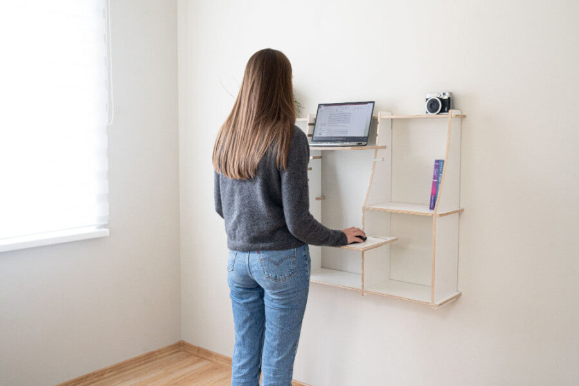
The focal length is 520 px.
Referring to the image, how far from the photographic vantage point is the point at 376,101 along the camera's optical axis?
2.31 meters

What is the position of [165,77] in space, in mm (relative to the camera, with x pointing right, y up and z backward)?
(-715, 667, -3014)

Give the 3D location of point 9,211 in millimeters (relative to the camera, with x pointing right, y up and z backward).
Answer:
(-1264, -86, -2359)

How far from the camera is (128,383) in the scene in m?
2.73

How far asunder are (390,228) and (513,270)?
54 cm

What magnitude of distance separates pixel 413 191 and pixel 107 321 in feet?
5.72

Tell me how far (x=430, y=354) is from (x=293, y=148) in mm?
1129

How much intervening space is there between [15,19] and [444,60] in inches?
73.9

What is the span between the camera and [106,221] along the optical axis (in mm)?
2730

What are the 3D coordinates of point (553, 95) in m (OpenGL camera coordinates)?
(0.94, 0.35, -1.85)

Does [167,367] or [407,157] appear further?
[167,367]

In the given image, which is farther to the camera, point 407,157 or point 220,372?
point 220,372

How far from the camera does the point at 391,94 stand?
2.26m

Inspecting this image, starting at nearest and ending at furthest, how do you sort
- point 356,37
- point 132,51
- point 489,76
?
point 489,76, point 356,37, point 132,51

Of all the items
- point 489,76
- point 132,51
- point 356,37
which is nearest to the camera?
point 489,76

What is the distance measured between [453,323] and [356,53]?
1241mm

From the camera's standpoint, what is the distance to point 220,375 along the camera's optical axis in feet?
9.34

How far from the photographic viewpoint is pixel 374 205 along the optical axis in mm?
2205

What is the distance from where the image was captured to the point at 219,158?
1.79 metres

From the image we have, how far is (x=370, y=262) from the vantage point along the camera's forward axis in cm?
221

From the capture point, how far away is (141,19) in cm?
287

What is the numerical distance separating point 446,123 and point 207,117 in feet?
4.61
